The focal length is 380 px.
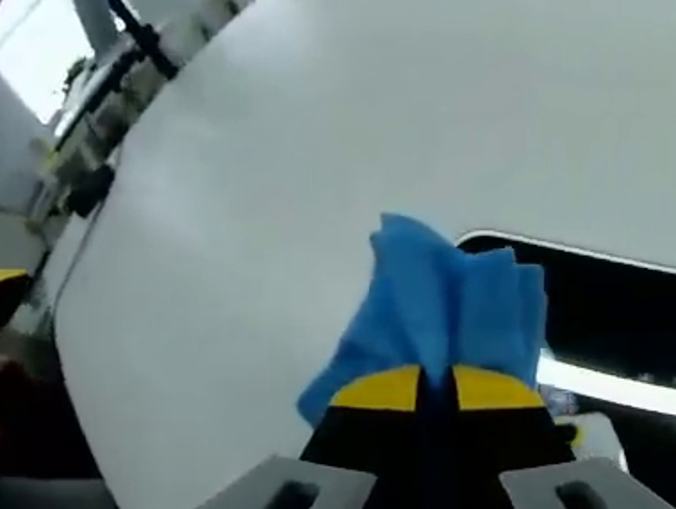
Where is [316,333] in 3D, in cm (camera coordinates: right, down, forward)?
(-1.1, 3.7, 17.5)

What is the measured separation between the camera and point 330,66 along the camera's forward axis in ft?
0.99

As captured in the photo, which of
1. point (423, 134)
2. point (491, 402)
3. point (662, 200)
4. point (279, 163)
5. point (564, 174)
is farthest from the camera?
point (279, 163)

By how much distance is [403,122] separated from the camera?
21.6 cm

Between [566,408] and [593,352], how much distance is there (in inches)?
0.85

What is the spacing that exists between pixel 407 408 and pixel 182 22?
5196 millimetres

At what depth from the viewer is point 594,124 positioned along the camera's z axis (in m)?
0.15

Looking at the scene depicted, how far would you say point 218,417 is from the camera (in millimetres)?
181

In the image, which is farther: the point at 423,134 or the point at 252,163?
the point at 252,163

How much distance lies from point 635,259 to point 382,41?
0.875 feet

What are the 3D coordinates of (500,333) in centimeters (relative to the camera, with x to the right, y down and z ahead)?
(4.8, 2.5, 10.5)

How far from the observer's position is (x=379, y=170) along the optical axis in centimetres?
20.5

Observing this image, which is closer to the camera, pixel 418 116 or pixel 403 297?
pixel 403 297

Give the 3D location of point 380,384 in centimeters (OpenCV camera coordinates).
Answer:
(1.1, 3.6, 10.0)

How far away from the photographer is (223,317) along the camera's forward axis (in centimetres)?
21.3

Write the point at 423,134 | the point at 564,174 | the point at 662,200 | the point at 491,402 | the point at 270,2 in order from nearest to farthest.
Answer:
the point at 491,402, the point at 662,200, the point at 564,174, the point at 423,134, the point at 270,2

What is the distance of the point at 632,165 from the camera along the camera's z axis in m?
0.13

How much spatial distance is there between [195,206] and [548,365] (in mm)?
273

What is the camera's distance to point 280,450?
0.15 meters

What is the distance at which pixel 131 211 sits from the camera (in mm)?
372

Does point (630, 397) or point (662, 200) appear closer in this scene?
point (630, 397)

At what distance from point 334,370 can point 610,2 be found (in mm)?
303

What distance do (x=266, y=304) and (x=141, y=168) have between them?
333 millimetres
